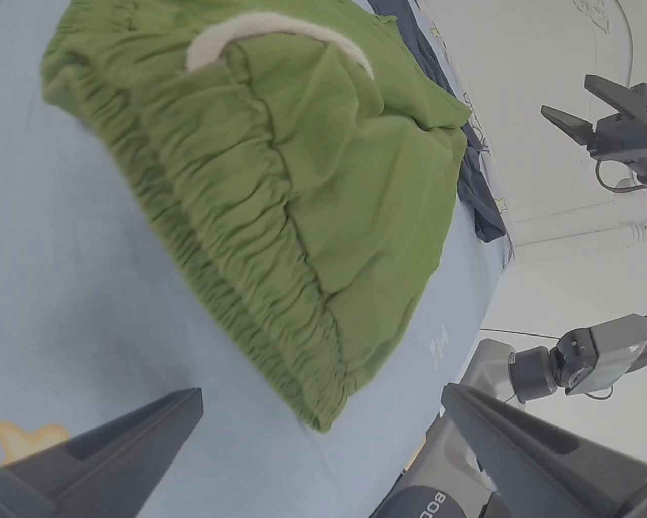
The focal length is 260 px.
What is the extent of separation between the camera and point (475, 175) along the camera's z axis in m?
0.46

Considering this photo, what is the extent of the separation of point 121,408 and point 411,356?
21.2 centimetres

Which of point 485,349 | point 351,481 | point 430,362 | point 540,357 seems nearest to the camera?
point 351,481

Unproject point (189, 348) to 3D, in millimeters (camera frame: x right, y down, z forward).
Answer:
(-53, 35, 94)

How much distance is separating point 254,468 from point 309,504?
51mm

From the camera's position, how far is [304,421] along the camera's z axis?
121 mm

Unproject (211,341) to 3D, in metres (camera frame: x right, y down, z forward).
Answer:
(-0.046, 0.034, 0.101)

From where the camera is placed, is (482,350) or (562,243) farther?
(562,243)

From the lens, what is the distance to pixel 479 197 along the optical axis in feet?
1.43

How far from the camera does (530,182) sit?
644 millimetres

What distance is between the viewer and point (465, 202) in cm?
43.1

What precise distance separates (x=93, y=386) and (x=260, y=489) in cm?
9.1

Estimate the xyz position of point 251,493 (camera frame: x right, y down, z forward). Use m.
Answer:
(-0.034, 0.111, 0.096)

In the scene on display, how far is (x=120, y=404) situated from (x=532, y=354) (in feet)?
1.62

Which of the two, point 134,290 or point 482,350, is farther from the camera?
point 482,350

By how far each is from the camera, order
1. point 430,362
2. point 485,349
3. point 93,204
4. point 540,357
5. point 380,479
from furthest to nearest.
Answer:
point 485,349 → point 540,357 → point 430,362 → point 380,479 → point 93,204

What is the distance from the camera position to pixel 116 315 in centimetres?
7.7

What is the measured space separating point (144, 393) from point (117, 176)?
8.2cm

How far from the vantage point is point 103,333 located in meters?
0.07

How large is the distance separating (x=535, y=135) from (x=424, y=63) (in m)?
0.46

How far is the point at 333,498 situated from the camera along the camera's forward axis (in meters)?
0.13

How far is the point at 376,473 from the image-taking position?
0.522ft

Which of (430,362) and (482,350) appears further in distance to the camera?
(482,350)
